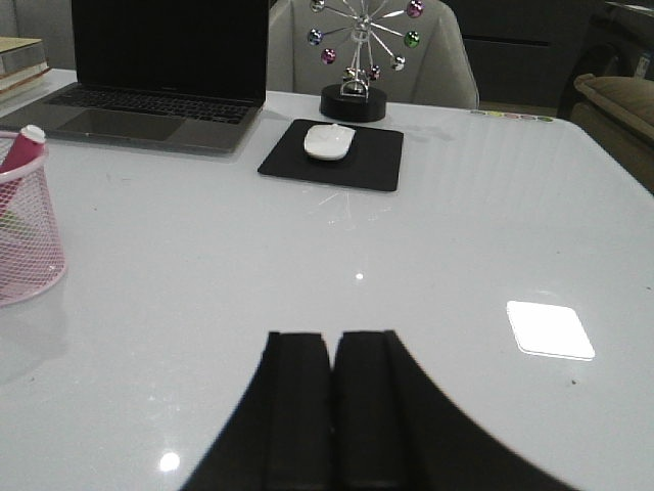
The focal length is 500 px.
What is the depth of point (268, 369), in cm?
10.0
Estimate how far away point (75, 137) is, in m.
0.625
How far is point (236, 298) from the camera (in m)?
0.387
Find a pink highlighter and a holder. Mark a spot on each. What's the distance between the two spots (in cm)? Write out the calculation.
Pink highlighter: pixel (24, 149), depth ≈ 33.7 cm
Holder: pixel (30, 237), depth ≈ 35.6 cm
Difference across the image ≈ 5.9 cm
Depth difference = 35.6 - 33.7 = 1.9 cm
Straight-line distance = sqrt(difference across the image^2 + depth difference^2) = sqrt(5.9^2 + 1.9^2) = 6.2 cm
